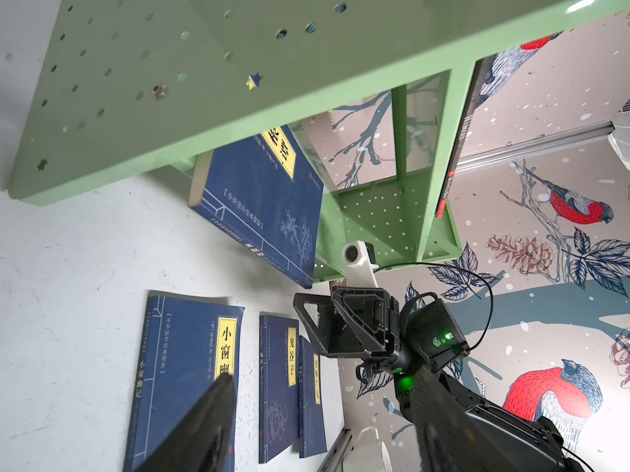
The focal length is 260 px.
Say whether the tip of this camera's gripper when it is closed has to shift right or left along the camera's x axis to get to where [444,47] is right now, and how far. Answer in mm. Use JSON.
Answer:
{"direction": "right", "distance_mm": 48}

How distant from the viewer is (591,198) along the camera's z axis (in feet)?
2.473

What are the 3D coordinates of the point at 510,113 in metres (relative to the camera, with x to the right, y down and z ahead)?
(0.553, -0.324, 0.724)

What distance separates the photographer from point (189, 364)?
0.274 meters

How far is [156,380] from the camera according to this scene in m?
0.239

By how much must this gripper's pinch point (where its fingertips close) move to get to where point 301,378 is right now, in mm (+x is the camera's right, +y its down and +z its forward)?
(-27, 203, 416)

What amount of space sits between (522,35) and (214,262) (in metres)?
0.348

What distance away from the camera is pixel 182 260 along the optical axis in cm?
30.3

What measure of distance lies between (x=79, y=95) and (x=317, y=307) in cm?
28.8

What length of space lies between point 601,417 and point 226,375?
0.983m

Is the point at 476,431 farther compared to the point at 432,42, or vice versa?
the point at 432,42

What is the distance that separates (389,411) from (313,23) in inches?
36.03

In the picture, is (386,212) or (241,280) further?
(386,212)

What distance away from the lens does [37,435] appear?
17.0cm

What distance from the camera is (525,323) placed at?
0.729 m

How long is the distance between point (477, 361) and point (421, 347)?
55.2 centimetres

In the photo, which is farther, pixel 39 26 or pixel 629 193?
pixel 629 193

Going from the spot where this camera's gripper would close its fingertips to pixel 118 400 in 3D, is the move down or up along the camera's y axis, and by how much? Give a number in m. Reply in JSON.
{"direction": "down", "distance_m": 0.071}

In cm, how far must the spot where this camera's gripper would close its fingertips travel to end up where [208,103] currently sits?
13.1

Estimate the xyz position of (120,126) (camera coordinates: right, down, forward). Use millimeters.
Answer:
(-111, -58, 154)

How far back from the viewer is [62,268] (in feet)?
0.642

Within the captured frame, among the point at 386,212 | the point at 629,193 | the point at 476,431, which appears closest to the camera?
the point at 476,431

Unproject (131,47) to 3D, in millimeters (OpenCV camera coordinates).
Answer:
(-115, -111, 169)

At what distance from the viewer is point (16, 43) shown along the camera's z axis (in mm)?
190

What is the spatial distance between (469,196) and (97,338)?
97.8 centimetres

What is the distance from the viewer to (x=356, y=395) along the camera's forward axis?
2.754 ft

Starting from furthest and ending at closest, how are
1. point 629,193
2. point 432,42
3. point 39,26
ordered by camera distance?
point 629,193 → point 39,26 → point 432,42
